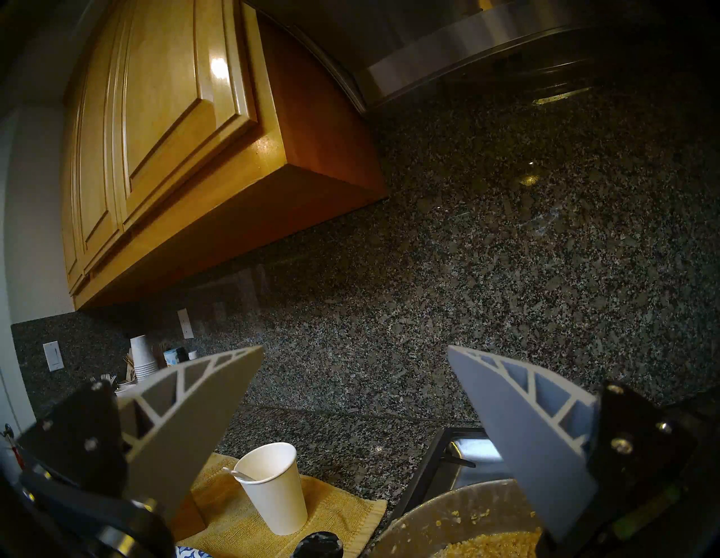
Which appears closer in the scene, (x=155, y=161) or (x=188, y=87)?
(x=188, y=87)

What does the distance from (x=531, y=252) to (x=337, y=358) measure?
451 mm

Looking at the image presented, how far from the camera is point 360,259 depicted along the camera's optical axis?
0.568 metres

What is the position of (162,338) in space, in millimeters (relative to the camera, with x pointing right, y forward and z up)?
(-828, 1090, -264)

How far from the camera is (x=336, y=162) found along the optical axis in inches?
14.52

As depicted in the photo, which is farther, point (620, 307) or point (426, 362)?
point (426, 362)

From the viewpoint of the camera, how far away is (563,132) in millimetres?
362

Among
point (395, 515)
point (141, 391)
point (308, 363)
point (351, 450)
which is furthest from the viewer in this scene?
point (308, 363)

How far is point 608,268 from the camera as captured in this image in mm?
359

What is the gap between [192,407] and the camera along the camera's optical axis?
6.9 cm

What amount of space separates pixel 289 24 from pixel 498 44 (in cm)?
30.5

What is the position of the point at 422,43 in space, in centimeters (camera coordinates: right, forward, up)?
(10.6, 37.6, 36.5)

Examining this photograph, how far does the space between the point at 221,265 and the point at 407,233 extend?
22.91 inches

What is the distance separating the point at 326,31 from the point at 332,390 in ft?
2.286

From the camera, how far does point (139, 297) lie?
1.048 m

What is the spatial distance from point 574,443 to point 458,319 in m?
0.460

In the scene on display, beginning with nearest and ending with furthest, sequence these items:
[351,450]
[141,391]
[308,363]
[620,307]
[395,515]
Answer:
[141,391]
[395,515]
[620,307]
[351,450]
[308,363]

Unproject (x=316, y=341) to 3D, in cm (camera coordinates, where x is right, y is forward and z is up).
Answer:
(-9.4, 65.7, -15.7)

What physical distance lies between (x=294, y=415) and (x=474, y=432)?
46.9 cm

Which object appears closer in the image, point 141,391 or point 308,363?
point 141,391

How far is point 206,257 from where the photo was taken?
0.642 m

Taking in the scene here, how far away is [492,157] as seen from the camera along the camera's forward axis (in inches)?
16.61

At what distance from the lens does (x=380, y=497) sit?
0.366m
